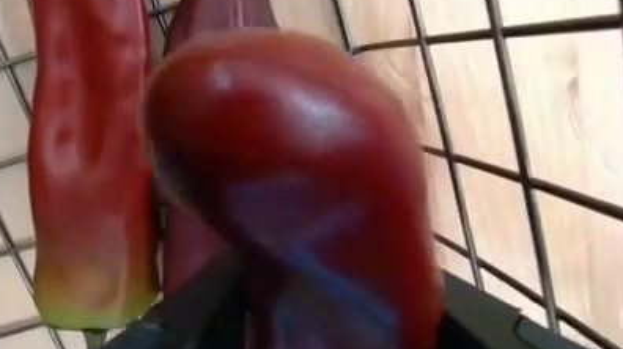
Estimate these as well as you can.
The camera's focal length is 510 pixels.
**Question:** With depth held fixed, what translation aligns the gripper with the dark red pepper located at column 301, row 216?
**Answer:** Left 0.7 centimeters / up 2.7 centimeters.

